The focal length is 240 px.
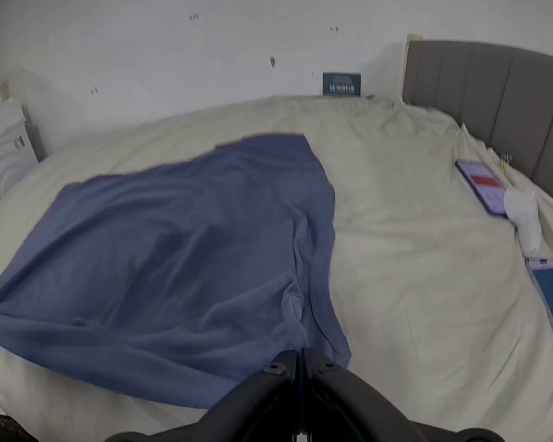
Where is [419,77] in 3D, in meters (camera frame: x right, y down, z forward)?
(0.513, -0.561, 0.708)

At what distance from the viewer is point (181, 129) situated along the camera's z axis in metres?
0.719

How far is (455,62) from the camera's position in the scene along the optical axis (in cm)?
48.1

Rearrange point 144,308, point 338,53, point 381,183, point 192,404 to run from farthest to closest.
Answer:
point 338,53 > point 381,183 > point 144,308 > point 192,404

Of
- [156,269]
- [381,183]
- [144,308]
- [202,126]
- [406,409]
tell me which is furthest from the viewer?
[202,126]

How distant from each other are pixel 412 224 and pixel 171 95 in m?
1.217

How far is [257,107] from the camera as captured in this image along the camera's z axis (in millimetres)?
854

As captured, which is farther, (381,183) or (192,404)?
(381,183)

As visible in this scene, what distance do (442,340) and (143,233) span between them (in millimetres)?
371

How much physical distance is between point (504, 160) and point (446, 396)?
1.582 feet

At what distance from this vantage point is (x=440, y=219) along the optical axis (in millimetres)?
276

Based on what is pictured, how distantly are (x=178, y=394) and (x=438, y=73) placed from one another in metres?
0.967

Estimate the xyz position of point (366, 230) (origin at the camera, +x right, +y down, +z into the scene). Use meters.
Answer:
(0.107, 0.010, 0.278)

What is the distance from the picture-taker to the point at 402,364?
0.153 m

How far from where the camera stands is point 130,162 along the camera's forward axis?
55.5cm

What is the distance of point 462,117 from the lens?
1.645ft

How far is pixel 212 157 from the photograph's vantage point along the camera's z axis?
0.415 m

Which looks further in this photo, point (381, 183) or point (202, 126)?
point (202, 126)

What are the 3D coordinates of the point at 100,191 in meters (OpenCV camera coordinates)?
(-0.374, -0.072, 0.434)

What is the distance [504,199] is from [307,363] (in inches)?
15.64

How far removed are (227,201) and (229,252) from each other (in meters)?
0.093

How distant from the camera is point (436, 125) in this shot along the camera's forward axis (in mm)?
539
